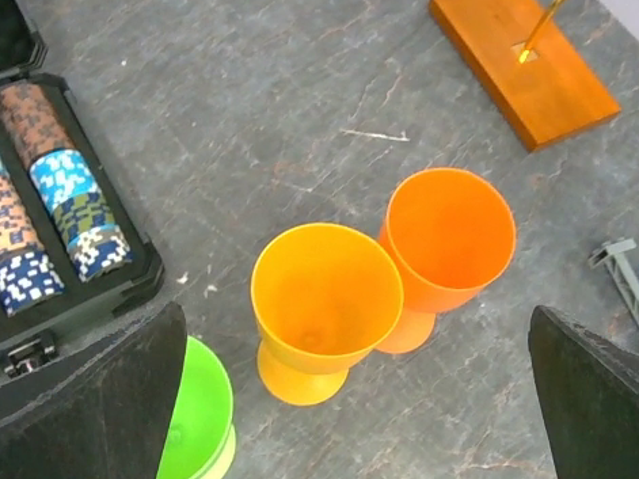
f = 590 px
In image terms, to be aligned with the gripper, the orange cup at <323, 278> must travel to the right.
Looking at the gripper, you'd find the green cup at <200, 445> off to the left in this shot.
